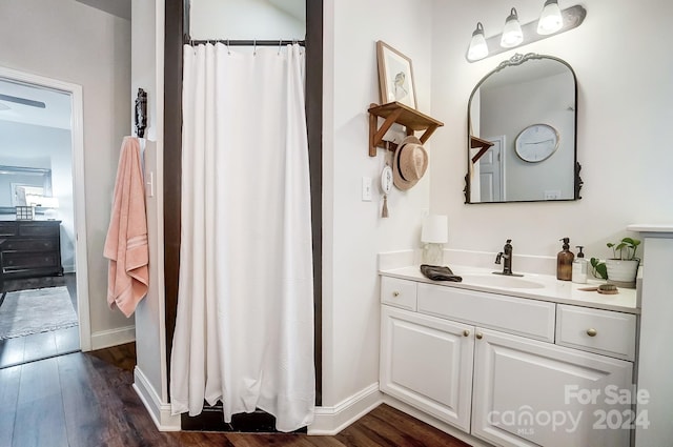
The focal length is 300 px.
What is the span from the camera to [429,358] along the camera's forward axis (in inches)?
64.0

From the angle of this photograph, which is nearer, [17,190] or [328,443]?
[328,443]

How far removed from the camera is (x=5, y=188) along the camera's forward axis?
5.59 metres

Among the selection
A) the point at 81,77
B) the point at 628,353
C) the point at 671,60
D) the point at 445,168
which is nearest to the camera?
the point at 628,353

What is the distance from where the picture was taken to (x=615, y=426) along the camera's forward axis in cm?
114

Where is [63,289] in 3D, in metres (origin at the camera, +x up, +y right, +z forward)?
(-0.99, -4.10, 4.54)

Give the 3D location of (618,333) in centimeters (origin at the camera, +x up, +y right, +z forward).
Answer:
(-41, 105, 112)

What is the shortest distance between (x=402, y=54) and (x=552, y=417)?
81.5 inches

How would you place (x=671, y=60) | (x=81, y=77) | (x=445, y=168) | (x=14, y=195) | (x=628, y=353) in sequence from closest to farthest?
(x=628, y=353)
(x=671, y=60)
(x=445, y=168)
(x=81, y=77)
(x=14, y=195)

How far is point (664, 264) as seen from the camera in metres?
1.00

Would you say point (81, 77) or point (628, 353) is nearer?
point (628, 353)

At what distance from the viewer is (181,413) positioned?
1.60 meters

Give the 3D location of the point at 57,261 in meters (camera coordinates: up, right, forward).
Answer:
(-0.70, -5.13, 5.55)

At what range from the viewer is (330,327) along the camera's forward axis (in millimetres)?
1586

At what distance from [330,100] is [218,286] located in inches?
43.3

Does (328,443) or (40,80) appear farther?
(40,80)

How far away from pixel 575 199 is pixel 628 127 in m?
0.40

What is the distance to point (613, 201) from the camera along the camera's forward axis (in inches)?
60.4

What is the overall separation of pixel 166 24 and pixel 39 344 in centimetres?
289

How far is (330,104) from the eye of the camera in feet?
5.06

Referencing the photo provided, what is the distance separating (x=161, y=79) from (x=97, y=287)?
2.06 m

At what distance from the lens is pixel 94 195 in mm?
2633

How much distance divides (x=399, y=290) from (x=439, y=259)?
17.9 inches
